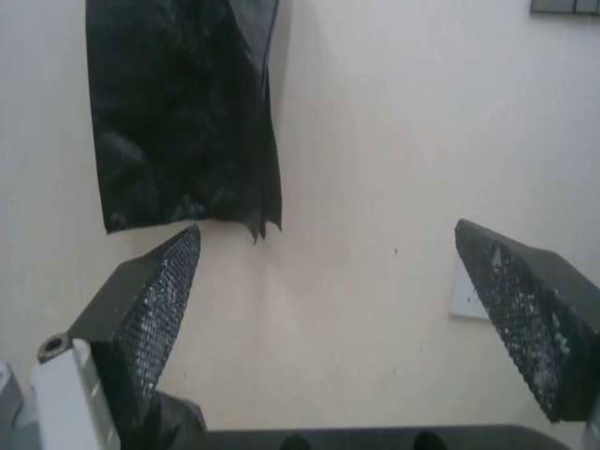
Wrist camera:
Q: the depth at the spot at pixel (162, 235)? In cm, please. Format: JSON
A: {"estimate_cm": 51.3}
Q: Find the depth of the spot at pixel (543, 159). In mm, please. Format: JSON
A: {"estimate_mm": 474}
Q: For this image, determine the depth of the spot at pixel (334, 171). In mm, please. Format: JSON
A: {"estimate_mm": 479}
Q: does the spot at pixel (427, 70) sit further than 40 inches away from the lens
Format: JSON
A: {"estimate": false}
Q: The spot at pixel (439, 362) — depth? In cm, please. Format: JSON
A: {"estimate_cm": 55.1}
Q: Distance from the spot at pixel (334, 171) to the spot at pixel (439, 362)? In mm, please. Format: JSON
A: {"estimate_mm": 329}
